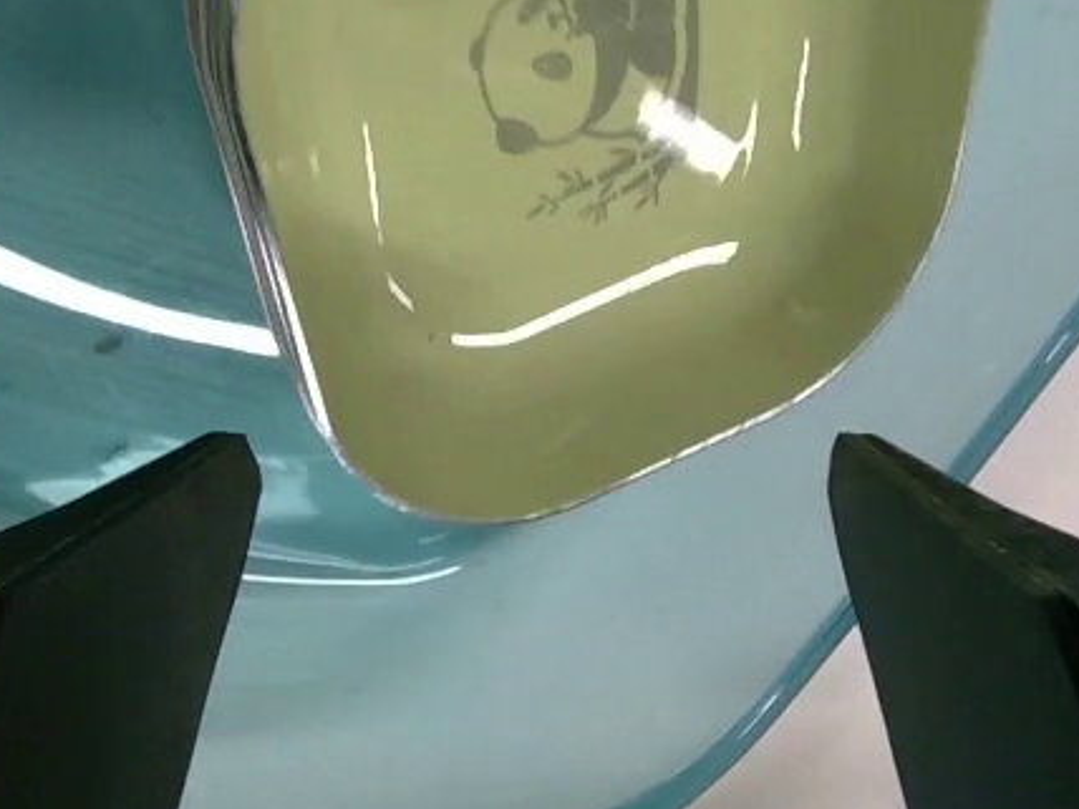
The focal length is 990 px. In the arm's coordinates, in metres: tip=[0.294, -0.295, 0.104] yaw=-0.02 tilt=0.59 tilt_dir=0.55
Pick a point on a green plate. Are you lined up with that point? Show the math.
Green plate: pixel (596, 107)
Going straight down, the gripper lands at: (369, 251)
Offset right in the picture ≈ 0.055 m
Offset up in the picture ≈ 0.021 m
Picture right, in the arm's axes = (cos(yaw), sin(yaw)) = (cos(-0.02), sin(-0.02)) = (1.000, -0.020)
Picture up, in the arm's axes = (-sin(yaw), cos(yaw)) = (0.020, 1.000)
Move = offset right × picture right + offset up × picture up = 0.055 × (1.000, -0.020) + 0.021 × (0.020, 1.000) = (0.055, 0.020) m
Goal = tip + move = (0.294, -0.295) + (0.055, 0.020) = (0.349, -0.275) m
Length of the move = √(0.055² + 0.020²) = 0.059 m
Lined up (within 0.02 m)? 0.059 ≥ 0.02, so no
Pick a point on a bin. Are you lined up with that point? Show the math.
Bin: pixel (16, 182)
Going straight down, the gripper lands at: (369, 251)
Offset right in the picture ≈ -0.060 m
Offset up in the picture ≈ 0.025 m
Picture right, in the arm's axes = (cos(yaw), sin(yaw)) = (cos(-0.02), sin(-0.02)) = (1.000, -0.020)
Picture up, in the arm's axes = (-sin(yaw), cos(yaw)) = (0.020, 1.000)
Move = offset right × picture right + offset up × picture up = -0.060 × (1.000, -0.020) + 0.025 × (0.020, 1.000) = (-0.059, 0.026) m
Goal = tip + move = (0.294, -0.295) + (-0.059, 0.026) = (0.235, -0.269) m
Length of the move = √((-0.059)² + 0.026²) = 0.064 m
Lined up (within 0.02 m)? 0.064 ≥ 0.02, so no
